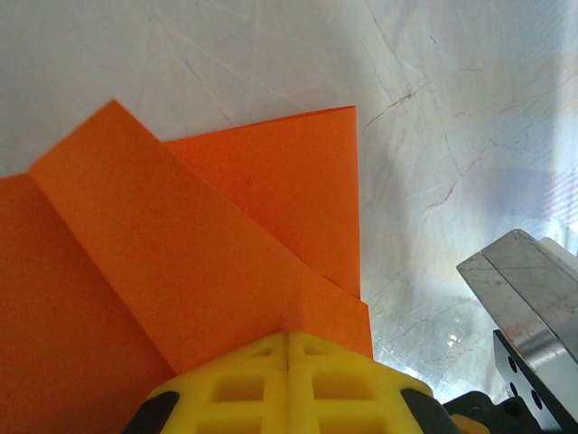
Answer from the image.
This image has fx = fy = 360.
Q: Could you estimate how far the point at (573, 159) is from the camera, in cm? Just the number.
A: 32.0
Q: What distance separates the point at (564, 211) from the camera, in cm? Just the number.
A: 33.6
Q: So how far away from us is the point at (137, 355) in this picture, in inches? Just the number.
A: 2.5
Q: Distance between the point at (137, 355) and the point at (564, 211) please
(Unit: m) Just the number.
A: 0.402
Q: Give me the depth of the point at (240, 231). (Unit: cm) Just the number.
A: 7.4
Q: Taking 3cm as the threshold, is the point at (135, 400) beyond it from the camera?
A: Yes.
